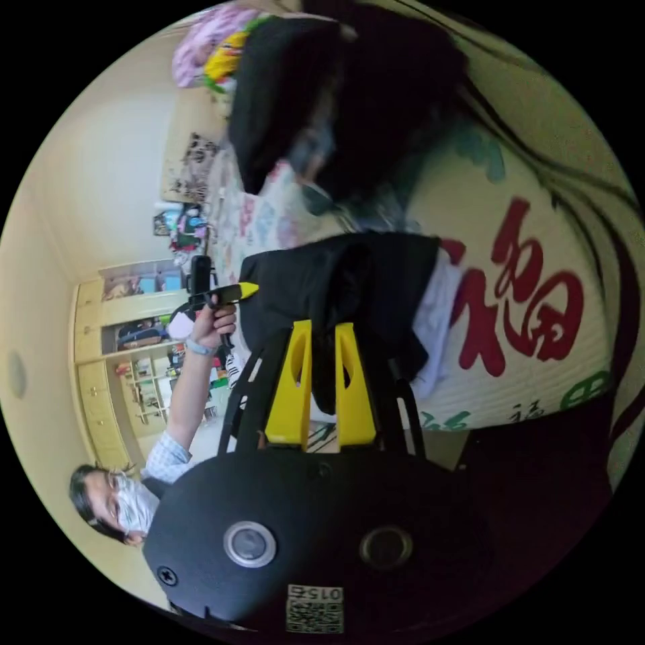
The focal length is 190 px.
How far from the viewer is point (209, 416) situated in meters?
2.717
